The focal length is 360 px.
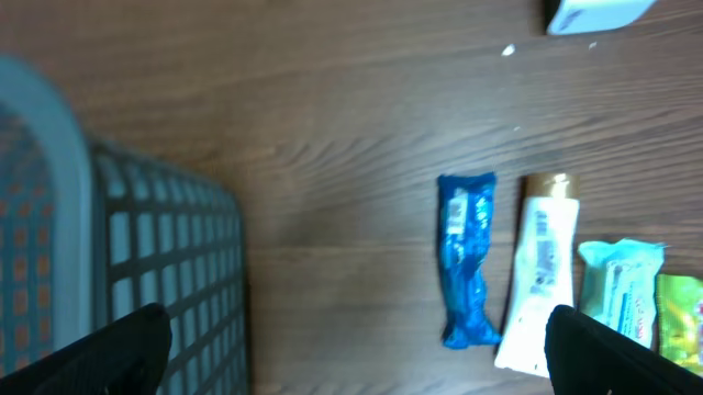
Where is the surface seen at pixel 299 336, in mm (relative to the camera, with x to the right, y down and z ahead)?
(-64, 163, 423)

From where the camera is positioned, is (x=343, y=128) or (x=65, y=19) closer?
(x=343, y=128)

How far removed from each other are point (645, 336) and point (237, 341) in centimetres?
42.1

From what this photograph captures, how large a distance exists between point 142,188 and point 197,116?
26.0cm

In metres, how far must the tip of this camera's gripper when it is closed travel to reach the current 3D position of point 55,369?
0.061

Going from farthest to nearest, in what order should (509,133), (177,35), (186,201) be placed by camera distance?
(177,35) → (509,133) → (186,201)

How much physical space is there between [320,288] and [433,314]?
0.134 metres

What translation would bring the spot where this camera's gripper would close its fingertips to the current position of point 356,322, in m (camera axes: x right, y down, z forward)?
(0.005, 0.110, 0.320)

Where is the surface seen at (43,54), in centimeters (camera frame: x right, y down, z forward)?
(-41.5, -19.4, 47.3)

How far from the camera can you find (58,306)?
14.6cm

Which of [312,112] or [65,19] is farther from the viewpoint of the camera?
[65,19]

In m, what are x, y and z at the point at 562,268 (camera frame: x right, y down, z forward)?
(0.205, 0.068, 0.347)

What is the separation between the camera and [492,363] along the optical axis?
1.302 ft

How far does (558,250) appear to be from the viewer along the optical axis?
346mm

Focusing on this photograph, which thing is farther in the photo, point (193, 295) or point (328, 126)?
point (328, 126)

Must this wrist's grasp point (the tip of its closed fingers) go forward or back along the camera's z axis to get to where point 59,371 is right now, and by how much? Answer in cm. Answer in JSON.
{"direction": "back", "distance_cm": 3.4}

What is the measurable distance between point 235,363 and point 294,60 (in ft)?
1.147

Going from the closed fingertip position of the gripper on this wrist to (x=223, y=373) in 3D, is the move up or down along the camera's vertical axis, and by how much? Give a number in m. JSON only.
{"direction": "down", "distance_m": 0.132}

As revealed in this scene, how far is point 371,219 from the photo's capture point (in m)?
0.416

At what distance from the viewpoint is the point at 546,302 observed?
356mm

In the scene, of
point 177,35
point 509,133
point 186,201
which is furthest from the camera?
point 177,35

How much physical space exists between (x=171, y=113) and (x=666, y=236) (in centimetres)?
58.9

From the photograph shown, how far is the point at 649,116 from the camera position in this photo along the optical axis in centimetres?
38.3

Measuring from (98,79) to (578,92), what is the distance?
1.933ft

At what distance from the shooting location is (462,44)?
40.9 cm

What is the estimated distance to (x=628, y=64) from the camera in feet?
1.270

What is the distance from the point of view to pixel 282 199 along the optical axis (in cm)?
42.9
